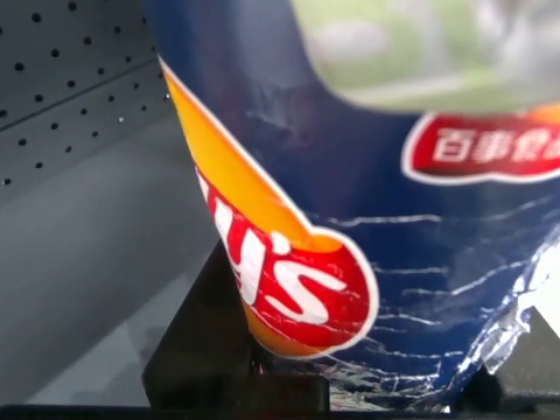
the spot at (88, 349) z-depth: 227 mm
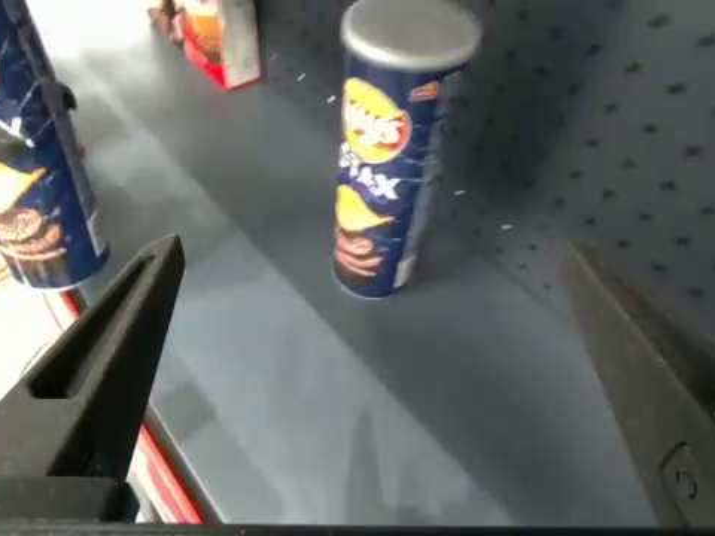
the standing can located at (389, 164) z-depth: 282 mm
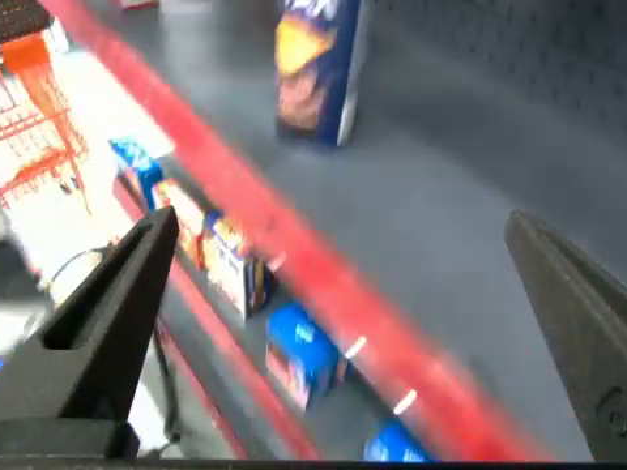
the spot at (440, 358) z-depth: 234 mm
